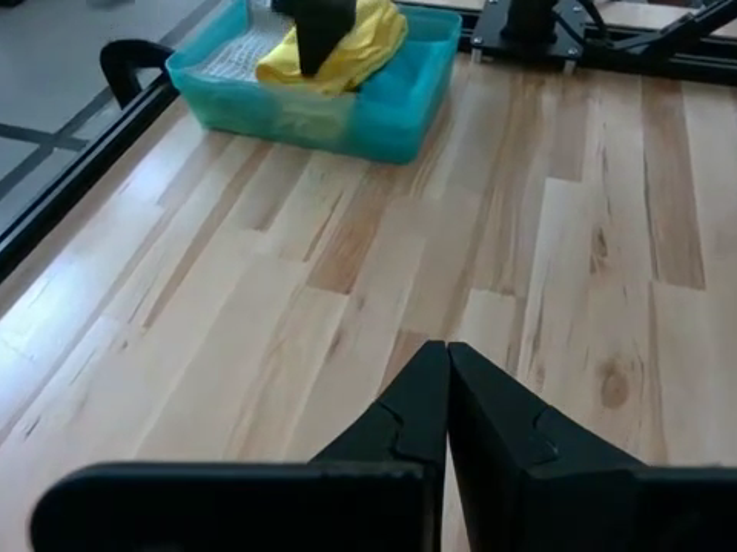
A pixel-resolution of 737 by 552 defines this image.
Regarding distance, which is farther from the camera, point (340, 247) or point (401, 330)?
point (340, 247)

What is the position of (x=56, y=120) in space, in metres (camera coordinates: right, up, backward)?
(-1.314, 0.659, -2.204)

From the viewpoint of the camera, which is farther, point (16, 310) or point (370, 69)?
point (370, 69)

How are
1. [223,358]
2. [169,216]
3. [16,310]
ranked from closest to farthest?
1. [223,358]
2. [16,310]
3. [169,216]

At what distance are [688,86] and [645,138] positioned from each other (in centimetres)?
12.5

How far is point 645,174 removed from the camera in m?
0.457

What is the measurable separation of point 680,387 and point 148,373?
1.225 feet

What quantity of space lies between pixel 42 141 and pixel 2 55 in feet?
2.766

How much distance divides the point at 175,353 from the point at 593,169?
0.402 meters

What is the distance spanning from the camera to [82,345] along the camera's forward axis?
1.258 ft

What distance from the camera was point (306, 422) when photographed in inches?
13.09

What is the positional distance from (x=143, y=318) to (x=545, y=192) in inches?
14.11

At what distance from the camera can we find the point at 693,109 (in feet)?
1.691

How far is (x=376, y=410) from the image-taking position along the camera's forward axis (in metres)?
0.072

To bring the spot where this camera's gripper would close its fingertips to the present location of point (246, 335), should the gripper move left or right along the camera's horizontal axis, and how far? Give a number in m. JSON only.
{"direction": "left", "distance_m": 0.109}

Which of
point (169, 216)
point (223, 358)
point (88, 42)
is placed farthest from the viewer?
point (88, 42)

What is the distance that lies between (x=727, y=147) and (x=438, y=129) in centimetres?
29.4

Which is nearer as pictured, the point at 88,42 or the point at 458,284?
the point at 458,284

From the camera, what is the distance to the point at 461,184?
1.525ft

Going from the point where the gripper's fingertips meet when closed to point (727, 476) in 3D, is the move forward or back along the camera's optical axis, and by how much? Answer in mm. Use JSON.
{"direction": "back", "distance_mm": 75}

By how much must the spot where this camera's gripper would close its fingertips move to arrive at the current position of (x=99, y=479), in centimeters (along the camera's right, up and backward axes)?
(-3.8, 0.6, 7.2)

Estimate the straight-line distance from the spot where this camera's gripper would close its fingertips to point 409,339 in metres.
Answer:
0.259

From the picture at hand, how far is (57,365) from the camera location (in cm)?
37.5

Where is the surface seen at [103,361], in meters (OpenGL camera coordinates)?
(-0.191, -0.062, -0.374)

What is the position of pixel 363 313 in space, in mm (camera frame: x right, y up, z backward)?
(-3, -29, -382)

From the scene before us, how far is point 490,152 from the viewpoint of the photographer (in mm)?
491

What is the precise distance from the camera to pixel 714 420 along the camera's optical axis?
307 millimetres
